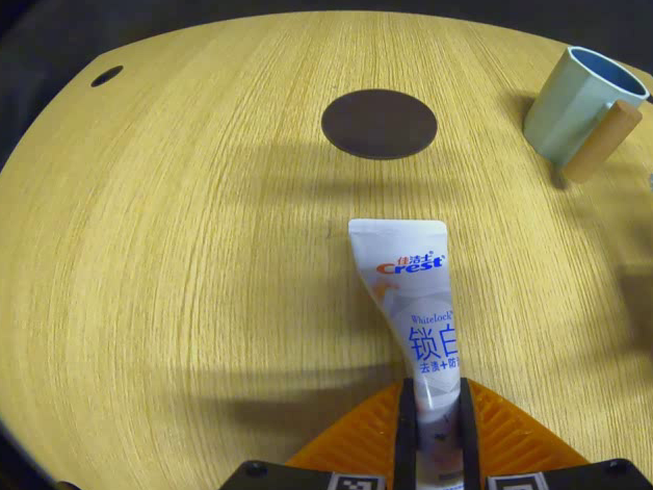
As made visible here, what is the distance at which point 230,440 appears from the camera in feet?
0.489

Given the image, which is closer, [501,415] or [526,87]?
[501,415]

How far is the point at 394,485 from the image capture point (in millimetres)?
64

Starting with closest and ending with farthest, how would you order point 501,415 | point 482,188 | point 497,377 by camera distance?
1. point 501,415
2. point 497,377
3. point 482,188

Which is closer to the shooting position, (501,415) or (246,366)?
(501,415)

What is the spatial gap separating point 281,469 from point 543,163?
0.278 metres

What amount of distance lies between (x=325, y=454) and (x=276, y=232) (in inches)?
5.65

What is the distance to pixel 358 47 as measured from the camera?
0.294m

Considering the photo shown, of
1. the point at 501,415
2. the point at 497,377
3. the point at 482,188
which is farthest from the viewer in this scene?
the point at 482,188

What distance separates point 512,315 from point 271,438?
15.8cm

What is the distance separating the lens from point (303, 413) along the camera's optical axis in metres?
0.153

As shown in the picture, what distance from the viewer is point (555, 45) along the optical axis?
1.046ft

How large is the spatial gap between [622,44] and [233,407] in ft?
2.271

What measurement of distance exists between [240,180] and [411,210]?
0.385ft

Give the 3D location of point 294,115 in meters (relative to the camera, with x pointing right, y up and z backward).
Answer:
(-0.031, 0.113, -0.247)

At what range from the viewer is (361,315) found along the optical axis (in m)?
0.174

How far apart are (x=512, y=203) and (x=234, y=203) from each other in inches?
7.40

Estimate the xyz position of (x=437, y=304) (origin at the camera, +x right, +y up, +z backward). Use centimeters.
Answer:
(3.9, -2.4, -11.2)

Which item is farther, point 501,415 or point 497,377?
point 497,377

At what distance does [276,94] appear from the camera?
0.262m

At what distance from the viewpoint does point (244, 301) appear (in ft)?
0.601

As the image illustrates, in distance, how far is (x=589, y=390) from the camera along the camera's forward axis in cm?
13.7

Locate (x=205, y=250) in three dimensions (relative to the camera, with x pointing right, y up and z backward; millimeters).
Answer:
(-77, -3, -199)
